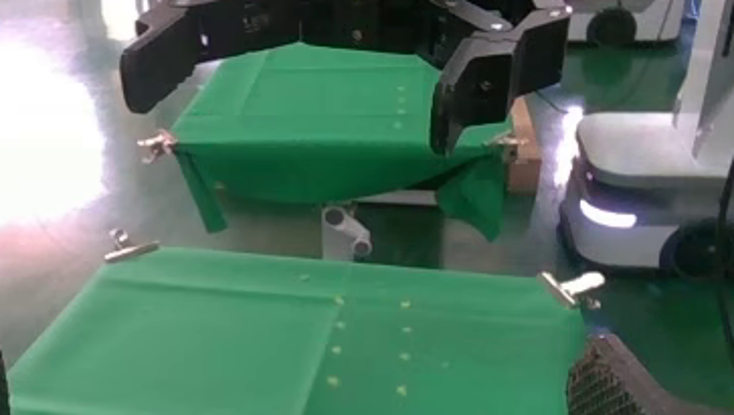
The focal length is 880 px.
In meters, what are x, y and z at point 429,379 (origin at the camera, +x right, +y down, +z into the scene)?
(0.063, 0.179, 0.922)

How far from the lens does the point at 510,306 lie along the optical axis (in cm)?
106.2

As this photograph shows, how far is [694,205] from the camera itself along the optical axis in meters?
1.712

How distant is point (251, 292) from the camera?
41.03 inches

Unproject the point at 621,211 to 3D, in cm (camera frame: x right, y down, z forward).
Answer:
(46.3, 1.4, 173.3)

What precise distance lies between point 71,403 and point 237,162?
0.578 m

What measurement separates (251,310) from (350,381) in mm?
166

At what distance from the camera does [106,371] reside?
877mm

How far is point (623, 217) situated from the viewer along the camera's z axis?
5.694 feet

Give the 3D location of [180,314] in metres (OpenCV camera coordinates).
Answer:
(-0.213, 0.122, 0.983)

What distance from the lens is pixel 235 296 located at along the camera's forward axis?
1.029 metres

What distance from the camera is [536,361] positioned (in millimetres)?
968

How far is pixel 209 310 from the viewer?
1000 millimetres

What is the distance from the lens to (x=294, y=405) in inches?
34.06
